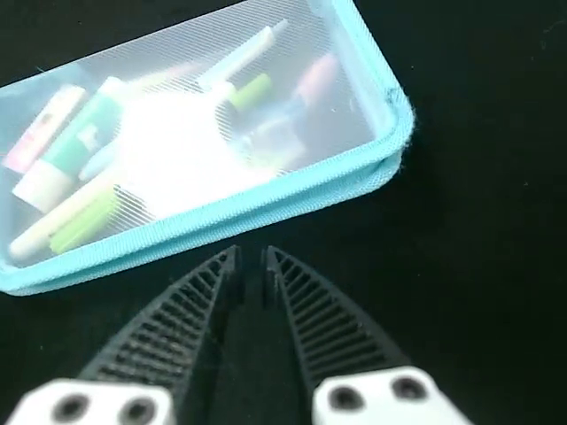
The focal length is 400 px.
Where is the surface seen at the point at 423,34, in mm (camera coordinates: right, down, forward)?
(86, -103, 239)

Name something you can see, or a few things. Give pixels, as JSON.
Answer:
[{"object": "mesh", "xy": [203, 150]}]

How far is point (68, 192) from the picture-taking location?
22.0 centimetres

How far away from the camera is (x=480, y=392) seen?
161mm

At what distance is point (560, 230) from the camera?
184 millimetres

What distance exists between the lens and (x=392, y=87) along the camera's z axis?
0.20 m

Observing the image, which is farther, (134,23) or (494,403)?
(134,23)

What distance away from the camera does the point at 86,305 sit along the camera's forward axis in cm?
19.7

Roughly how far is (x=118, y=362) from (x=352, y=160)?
130mm

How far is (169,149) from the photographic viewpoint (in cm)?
22.8

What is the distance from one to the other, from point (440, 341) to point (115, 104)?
22.0cm

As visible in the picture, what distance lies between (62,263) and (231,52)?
0.16 metres

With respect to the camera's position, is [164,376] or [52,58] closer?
[164,376]

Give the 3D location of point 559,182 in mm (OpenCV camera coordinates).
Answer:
(135, -12, 193)

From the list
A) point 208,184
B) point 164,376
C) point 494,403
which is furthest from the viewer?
point 208,184

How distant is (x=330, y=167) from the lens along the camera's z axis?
0.606ft

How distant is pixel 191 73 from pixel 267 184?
0.11 meters

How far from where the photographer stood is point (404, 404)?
7.7 cm
